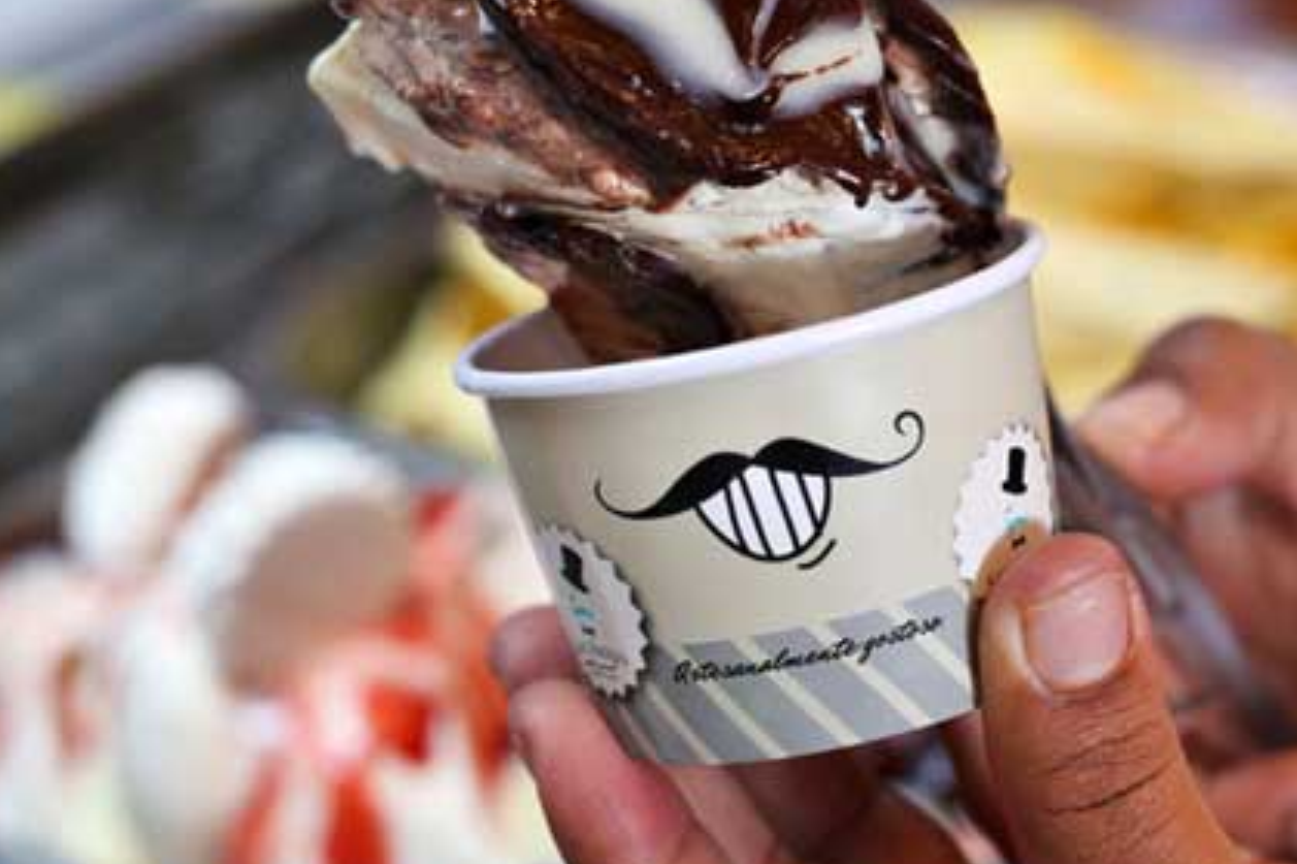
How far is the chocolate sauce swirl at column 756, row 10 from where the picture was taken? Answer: That's 41.9 cm.
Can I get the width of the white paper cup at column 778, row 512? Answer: Around 6.8 cm across.
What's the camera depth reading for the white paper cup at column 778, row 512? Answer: Roughly 43.1 cm.
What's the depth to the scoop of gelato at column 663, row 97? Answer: It's about 41.8 cm away.
